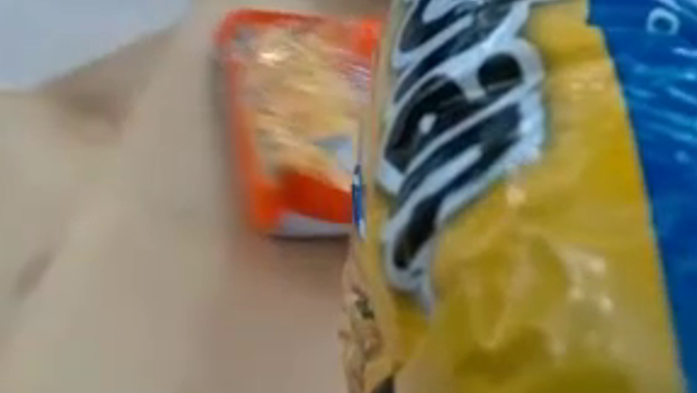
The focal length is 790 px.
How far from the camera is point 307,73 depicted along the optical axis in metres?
0.30

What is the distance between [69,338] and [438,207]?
0.18 meters

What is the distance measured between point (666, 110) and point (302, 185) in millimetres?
196

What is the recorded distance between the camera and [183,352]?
0.22 m

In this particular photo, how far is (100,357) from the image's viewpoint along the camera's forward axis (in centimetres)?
21.4

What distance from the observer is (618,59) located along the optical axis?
0.06 metres

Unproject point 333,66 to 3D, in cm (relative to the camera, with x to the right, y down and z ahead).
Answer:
(-0.5, -4.9, 30.6)

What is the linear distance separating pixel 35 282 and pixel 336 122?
0.11 metres

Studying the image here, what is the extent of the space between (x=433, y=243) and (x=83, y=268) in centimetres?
19.6

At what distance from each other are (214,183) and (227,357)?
0.08m

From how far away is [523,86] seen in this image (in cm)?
6.5

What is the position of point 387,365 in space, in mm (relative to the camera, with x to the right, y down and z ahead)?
(4, 15, 72)

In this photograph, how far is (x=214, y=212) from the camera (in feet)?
0.88

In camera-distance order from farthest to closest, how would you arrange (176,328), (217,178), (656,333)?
1. (217,178)
2. (176,328)
3. (656,333)

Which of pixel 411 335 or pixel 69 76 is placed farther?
pixel 69 76

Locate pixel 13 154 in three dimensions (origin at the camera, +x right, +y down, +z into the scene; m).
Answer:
(-0.111, -0.014, 0.273)

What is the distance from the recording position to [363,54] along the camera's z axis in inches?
12.38

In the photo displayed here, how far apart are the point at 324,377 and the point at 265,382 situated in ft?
0.05

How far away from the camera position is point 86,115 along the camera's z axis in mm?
299

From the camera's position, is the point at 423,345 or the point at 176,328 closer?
the point at 423,345

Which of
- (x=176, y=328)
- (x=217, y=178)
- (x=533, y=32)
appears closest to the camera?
(x=533, y=32)

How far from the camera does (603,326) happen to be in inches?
1.94

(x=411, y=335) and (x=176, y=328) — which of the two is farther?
(x=176, y=328)
